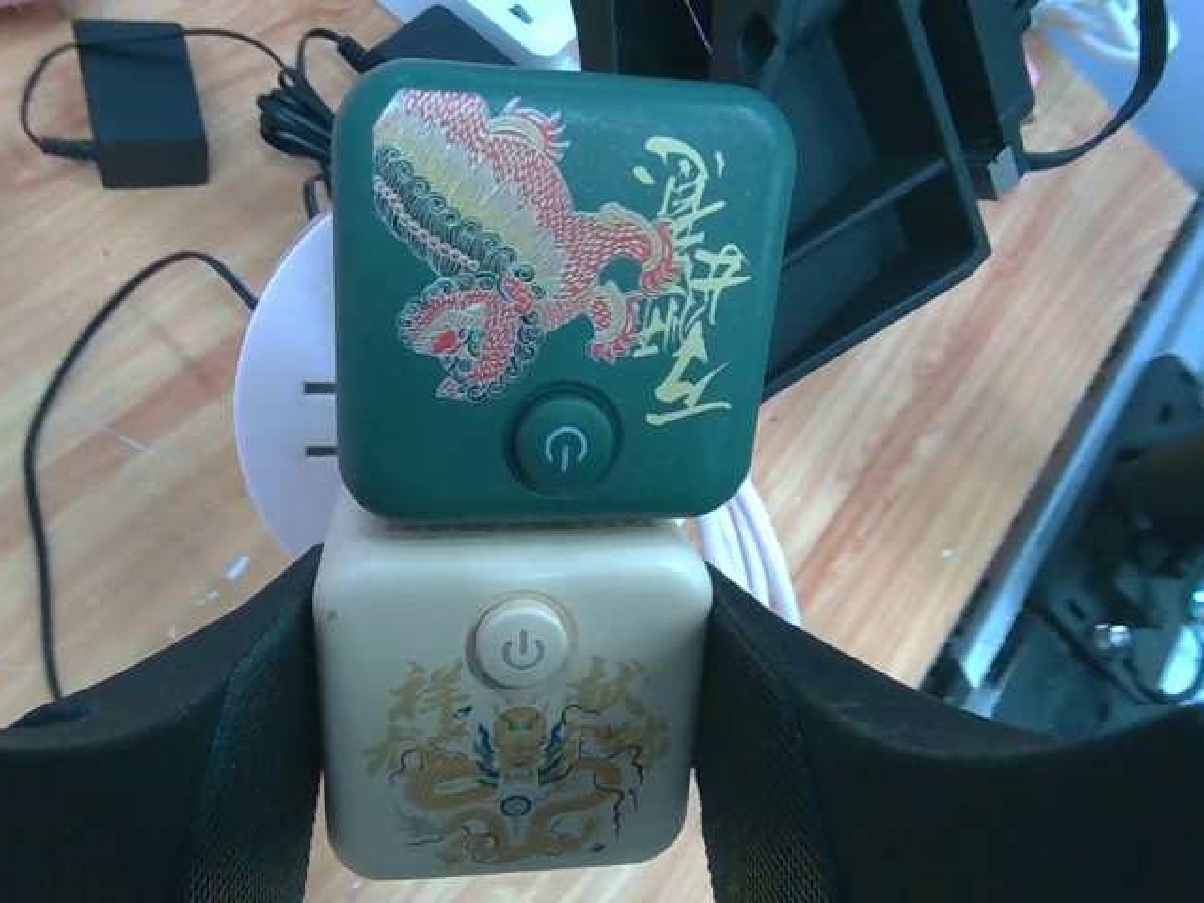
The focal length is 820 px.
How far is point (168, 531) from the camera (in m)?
0.248
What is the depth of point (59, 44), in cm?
28.5
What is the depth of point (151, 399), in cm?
25.8
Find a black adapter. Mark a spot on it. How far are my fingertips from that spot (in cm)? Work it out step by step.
Where the fingertips would meet: pixel (516, 561), depth ≈ 14.9 cm
Black adapter: pixel (143, 102), depth ≈ 26.2 cm
Forward = object depth − fingertip depth = 26.2 − 14.9 = 11.3 cm
Right of the fingertips ≈ -12.2 cm
Down from the fingertips ≈ -13.5 cm
Total distance = √(forward² + right² + down²) = √(11.3² + (-12.2)² + (-13.5)²) = 21.4 cm
